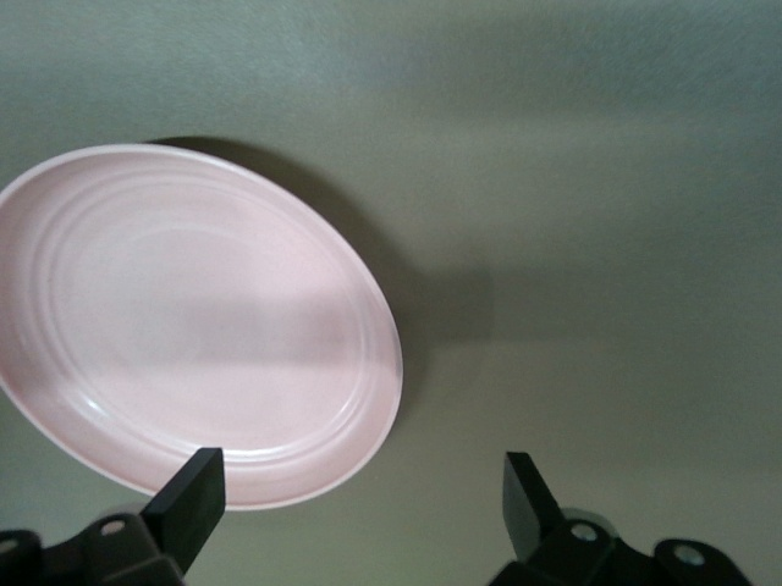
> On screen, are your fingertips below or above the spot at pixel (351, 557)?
above
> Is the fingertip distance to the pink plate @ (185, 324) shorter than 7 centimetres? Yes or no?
no
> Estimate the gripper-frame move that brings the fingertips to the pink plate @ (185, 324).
9.2 centimetres left, 4.4 centimetres up and 7.0 centimetres forward
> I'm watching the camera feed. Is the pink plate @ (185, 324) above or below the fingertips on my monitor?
above
